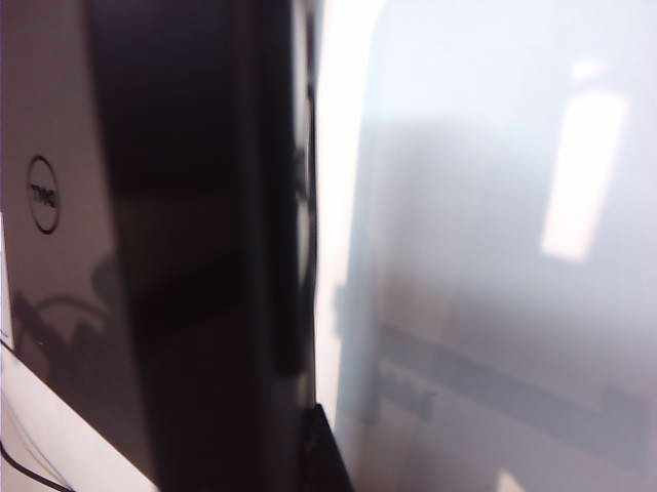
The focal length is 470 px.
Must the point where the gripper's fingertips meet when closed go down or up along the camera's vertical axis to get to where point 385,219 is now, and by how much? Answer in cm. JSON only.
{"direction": "up", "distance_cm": 4.5}

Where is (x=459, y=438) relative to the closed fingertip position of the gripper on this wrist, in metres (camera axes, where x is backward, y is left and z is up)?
(-0.035, -0.044, -0.017)

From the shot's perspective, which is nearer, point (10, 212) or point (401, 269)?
point (401, 269)

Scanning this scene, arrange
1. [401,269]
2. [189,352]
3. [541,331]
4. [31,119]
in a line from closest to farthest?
[541,331] < [401,269] < [189,352] < [31,119]

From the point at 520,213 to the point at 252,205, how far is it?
0.081m

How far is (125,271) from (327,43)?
0.442ft

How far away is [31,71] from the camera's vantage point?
242 mm

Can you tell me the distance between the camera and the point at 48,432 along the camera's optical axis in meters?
0.342

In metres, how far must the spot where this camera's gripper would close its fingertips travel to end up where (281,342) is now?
0.059

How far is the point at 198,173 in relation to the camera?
0.167 metres

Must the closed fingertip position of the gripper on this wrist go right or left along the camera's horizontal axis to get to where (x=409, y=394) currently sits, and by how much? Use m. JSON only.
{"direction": "right", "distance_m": 0.031}

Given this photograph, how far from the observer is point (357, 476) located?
0.157 metres

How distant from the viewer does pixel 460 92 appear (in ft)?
0.399

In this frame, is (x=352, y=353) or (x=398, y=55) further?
(x=352, y=353)

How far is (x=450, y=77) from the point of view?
4.84 inches

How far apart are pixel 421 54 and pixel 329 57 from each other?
0.031 meters

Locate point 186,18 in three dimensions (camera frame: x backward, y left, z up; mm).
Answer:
(-159, 50, 76)

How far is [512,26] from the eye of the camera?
4.40 inches

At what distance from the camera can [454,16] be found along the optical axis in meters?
0.120

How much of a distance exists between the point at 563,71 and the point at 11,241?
1.036 feet

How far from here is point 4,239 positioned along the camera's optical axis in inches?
11.63

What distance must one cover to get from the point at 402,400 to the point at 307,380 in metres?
0.034

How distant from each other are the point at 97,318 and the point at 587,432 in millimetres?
216

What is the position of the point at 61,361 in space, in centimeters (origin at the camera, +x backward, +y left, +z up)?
(-27.2, 15.8, -6.8)

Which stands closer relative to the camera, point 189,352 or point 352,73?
point 352,73

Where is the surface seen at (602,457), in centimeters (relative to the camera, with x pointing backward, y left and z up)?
(-11.0, -6.3, -5.0)

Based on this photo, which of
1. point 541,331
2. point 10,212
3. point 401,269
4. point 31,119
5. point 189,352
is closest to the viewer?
point 541,331
